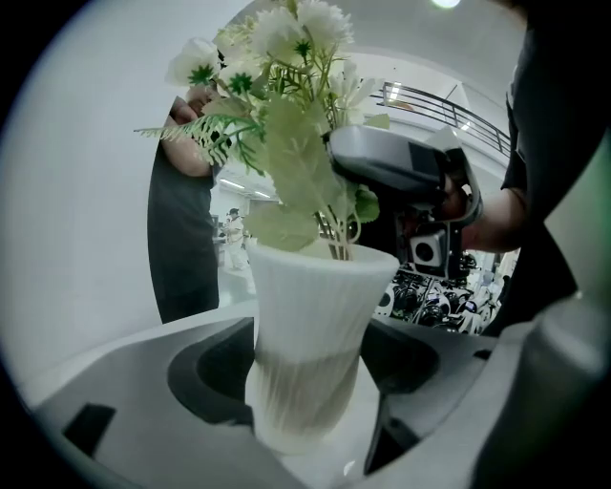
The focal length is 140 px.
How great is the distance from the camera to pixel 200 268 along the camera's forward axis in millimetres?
436

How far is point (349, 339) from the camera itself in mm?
61

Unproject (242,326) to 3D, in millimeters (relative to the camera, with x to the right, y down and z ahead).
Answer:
(-36, 43, 65)

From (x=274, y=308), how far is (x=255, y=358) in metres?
0.050

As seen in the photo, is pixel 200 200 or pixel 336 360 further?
pixel 200 200

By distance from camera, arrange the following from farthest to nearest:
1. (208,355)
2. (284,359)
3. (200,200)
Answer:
1. (200,200)
2. (284,359)
3. (208,355)

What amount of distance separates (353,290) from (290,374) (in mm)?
62

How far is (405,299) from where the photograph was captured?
52.99 inches

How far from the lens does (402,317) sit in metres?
1.248

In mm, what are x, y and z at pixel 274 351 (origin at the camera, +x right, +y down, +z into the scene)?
(-18, 56, 63)

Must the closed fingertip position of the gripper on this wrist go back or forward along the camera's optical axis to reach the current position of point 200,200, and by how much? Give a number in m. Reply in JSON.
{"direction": "forward", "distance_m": 0.310}

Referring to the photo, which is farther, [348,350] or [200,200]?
[200,200]

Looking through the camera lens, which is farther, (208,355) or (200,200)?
(200,200)

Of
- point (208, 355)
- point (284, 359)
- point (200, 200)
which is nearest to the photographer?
point (208, 355)

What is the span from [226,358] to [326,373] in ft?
0.172

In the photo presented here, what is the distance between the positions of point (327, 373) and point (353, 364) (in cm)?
1.8

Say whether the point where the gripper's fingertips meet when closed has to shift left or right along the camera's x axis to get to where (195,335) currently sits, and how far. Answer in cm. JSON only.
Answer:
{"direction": "left", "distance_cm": 5.8}

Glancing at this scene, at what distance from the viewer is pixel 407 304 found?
130.3cm

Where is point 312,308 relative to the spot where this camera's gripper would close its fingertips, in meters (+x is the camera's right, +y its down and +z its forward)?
(-0.007, -0.029, -0.058)

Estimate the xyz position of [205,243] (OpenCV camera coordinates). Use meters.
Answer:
(-0.385, -0.007, 0.462)

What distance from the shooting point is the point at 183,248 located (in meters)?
0.366

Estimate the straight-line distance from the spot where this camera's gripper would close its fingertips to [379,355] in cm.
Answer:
5.8

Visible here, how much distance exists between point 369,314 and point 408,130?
2939 millimetres

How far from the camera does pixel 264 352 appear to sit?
6.7 centimetres

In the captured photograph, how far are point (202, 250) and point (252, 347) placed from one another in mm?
518

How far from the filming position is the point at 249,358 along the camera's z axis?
67mm

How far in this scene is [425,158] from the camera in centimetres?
6.1
